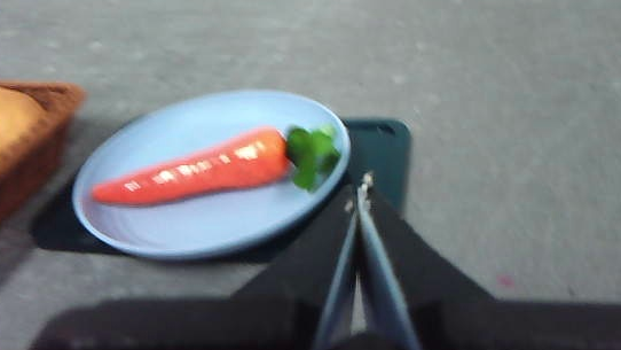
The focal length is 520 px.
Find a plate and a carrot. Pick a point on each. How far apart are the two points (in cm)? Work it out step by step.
Plate: at (201, 223), depth ≈ 35.9 cm
Carrot: at (201, 166), depth ≈ 36.9 cm
Difference across the image ≈ 3.8 cm
Depth difference = 36.9 − 35.9 = 1.0 cm
Total distance = √(difference across the image² + depth difference²) = √(3.8² + 1.0²) = 3.9 cm
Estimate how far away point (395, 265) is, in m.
0.089
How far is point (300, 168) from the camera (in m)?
0.350
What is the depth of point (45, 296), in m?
0.324
